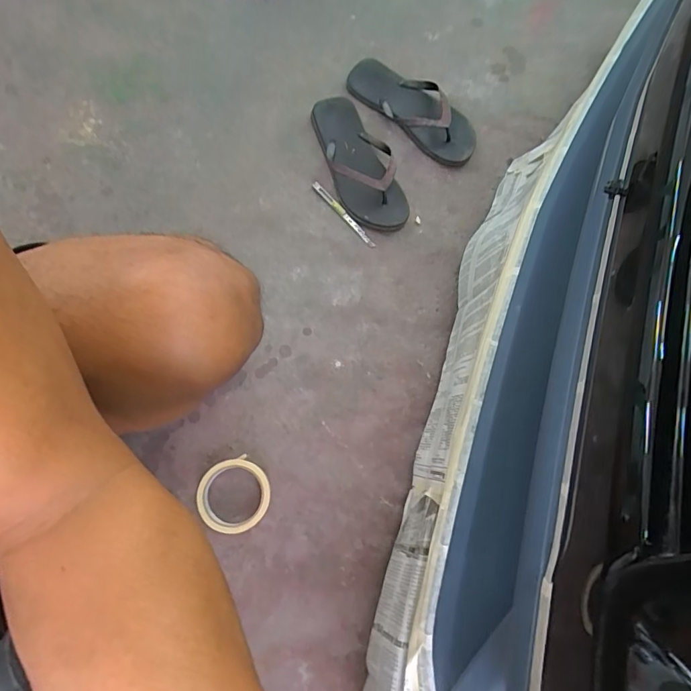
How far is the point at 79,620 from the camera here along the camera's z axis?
20.4 centimetres

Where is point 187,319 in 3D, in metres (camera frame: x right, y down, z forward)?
(-0.107, -0.017, 0.306)

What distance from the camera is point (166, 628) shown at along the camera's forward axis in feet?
0.670

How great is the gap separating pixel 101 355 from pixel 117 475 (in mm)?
103

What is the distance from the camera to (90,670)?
7.72 inches

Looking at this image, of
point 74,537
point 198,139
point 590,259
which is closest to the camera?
point 74,537

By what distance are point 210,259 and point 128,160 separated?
0.556m

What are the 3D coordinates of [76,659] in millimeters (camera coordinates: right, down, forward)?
(-118, 138, 199)

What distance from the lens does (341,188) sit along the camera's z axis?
757mm

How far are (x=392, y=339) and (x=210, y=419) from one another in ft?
0.987

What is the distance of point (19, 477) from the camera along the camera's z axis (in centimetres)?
20.3

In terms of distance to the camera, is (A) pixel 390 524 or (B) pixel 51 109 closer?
(A) pixel 390 524

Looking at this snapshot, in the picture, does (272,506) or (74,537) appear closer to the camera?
(74,537)

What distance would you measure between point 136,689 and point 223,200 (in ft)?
2.320

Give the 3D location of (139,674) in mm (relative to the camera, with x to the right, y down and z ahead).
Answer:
(-88, 140, 193)

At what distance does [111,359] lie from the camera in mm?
310

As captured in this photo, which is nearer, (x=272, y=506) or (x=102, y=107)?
(x=272, y=506)

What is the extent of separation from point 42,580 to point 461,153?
806 millimetres

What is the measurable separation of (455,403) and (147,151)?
66.4 centimetres

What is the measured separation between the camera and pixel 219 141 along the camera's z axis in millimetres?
785

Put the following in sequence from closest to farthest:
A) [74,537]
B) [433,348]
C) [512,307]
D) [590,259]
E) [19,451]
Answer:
[19,451] → [74,537] → [590,259] → [512,307] → [433,348]

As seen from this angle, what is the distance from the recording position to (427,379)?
0.694 metres

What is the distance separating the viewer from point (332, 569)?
0.617 metres
